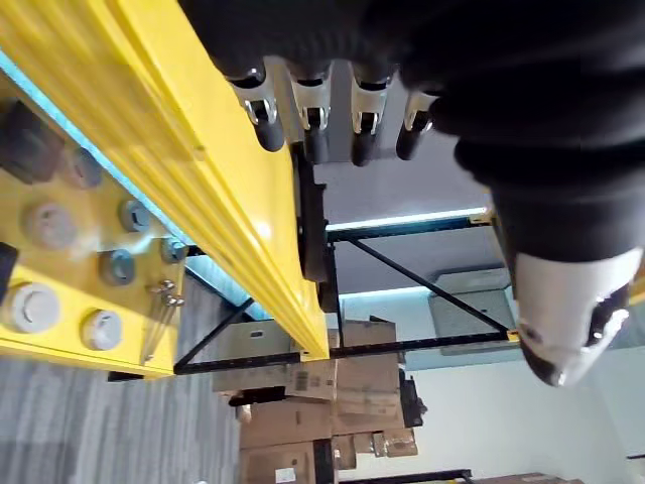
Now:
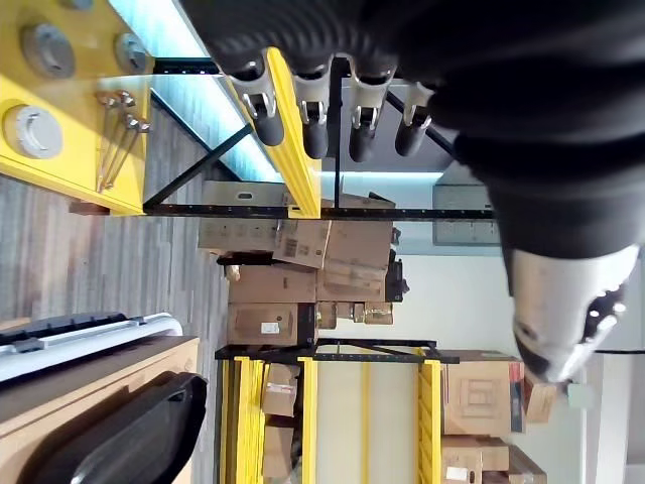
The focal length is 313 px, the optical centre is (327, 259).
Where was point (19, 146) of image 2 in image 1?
[92, 344]
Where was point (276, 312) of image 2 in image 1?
[291, 454]
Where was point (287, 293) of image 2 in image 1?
[301, 430]
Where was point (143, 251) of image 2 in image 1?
[165, 407]
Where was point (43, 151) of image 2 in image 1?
[108, 344]
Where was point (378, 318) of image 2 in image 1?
[401, 448]
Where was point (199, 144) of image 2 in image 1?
[215, 294]
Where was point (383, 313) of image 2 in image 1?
[405, 441]
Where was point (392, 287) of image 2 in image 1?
[409, 409]
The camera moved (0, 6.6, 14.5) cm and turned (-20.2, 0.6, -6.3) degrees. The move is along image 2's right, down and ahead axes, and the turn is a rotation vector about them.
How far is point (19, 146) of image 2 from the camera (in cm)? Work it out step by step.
In image 1: (92, 344)
Lens distortion: small
With the camera's turn undone = (92, 344) rotated by (20.2, -0.6, 6.3) degrees = (89, 206)
Shift in x = 89 - 19 = 70 px
Pixels from centre = 89 - 327 = -238 px
Depth = (focal length * move right - pixels from centre * move ahead) / shift = (313 * 0 - (-238) * 14.5) / 70 = (0 - (-3451)) / 70 = 3451 / 70 = 49.3 cm
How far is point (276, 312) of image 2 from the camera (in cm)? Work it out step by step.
In image 1: (291, 454)
Lens distortion: small
With the camera's turn undone = (291, 454) rotated by (20.2, -0.6, 6.3) degrees = (280, 320)
Shift in y = 320 - 312 = 8 px, too small to triangulate
Depth ~ 167.1 cm
